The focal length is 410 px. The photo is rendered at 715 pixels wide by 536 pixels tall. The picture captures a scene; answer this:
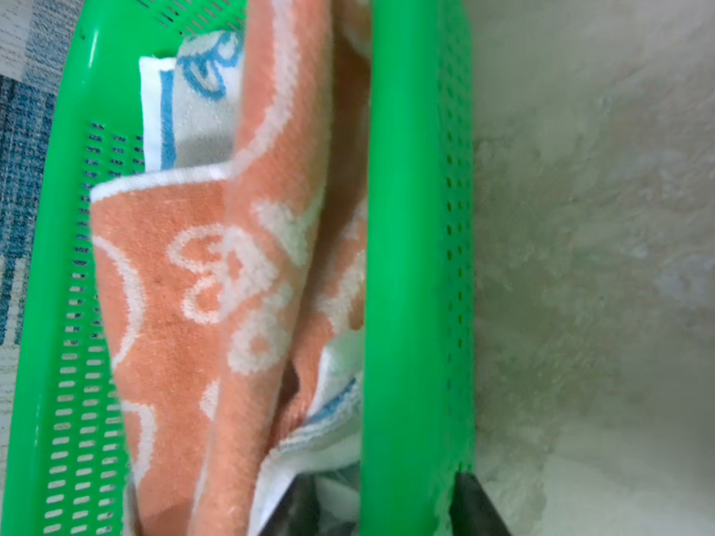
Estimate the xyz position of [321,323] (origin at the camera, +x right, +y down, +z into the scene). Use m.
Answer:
(-0.009, 0.014, 0.108)

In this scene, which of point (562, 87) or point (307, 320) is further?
point (562, 87)

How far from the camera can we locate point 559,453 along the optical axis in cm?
13.9

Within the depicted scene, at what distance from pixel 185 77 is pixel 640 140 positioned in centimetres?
20.5

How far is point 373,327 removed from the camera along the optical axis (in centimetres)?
8.1

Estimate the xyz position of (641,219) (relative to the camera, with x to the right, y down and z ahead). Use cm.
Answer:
(9.6, -1.5, 13.0)

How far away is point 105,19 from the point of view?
0.24 m

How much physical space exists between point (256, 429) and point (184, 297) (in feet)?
0.26

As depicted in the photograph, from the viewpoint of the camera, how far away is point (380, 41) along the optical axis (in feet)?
0.29

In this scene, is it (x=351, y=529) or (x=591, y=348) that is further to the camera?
(x=591, y=348)

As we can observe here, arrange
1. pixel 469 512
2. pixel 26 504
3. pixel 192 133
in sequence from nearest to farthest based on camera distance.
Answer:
pixel 469 512 → pixel 192 133 → pixel 26 504

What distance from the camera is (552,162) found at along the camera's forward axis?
152mm

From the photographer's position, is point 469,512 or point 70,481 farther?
point 70,481

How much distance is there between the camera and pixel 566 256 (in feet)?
0.48

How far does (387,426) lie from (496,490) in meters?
0.10

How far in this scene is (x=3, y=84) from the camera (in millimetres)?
366

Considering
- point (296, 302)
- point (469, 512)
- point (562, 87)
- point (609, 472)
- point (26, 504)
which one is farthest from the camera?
point (26, 504)

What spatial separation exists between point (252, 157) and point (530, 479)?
0.456ft

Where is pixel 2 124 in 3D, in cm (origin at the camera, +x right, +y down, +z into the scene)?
(-29.8, -11.3, 36.5)

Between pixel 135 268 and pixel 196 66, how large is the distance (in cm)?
10.3

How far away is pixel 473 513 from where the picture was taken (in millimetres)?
76

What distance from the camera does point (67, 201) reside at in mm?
252

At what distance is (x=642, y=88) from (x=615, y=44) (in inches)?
0.78
